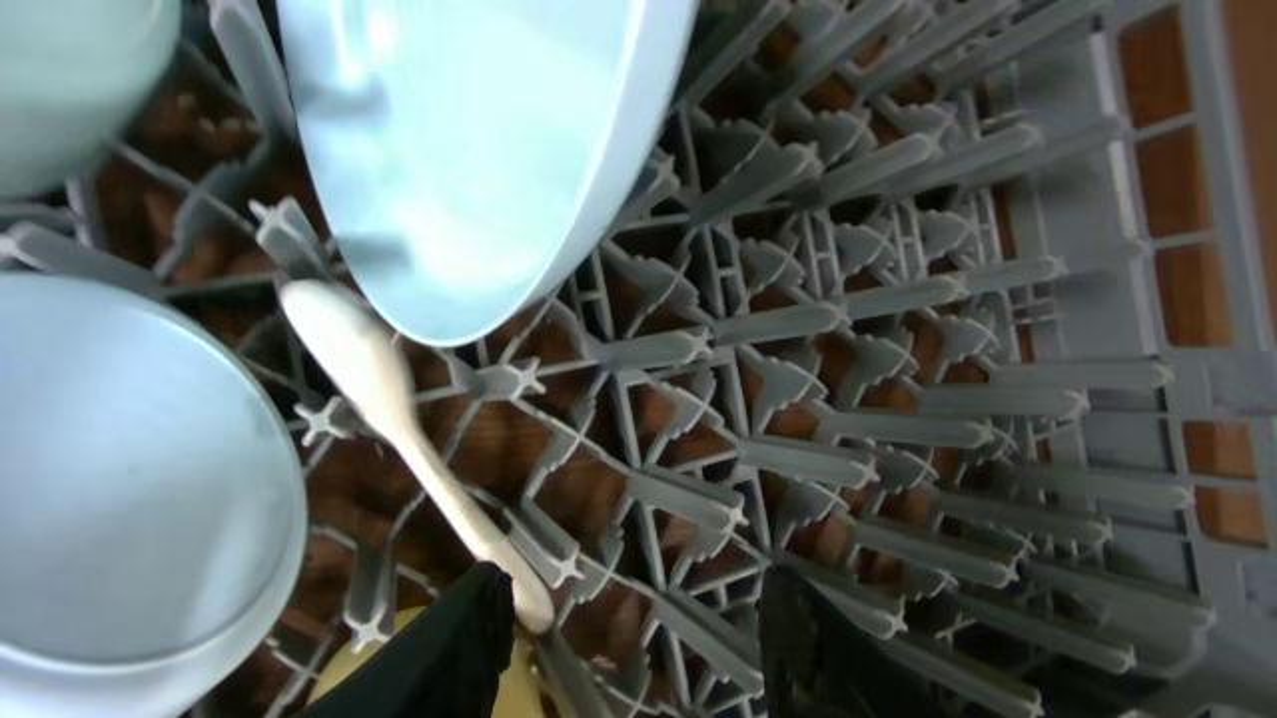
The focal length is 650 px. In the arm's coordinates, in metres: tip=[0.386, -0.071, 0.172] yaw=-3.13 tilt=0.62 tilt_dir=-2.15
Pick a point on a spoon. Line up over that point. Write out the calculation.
Spoon: at (348, 340)
Where the gripper would land: (469, 474)
Gap right in the image ≈ -0.043 m
Gap up in the image ≈ 0.047 m
Image right, in the arm's axes = (cos(yaw), sin(yaw)) = (cos(-3.13), sin(-3.13)) = (-1.000, -0.012)
Image up, in the arm's axes = (-sin(yaw), cos(yaw)) = (0.012, -1.000)
Move = gap right · image right + gap up · image up = -0.043 · (-1.000, -0.012) + 0.047 · (0.012, -1.000) = (0.044, -0.046) m
Goal = tip + move = (0.386, -0.071) + (0.044, -0.046) = (0.430, -0.117) m
Length of the move = √(0.044² + (-0.046)²) = 0.064 m
Already lined up (within 0.02 m)? 0.064 ≥ 0.02, so no
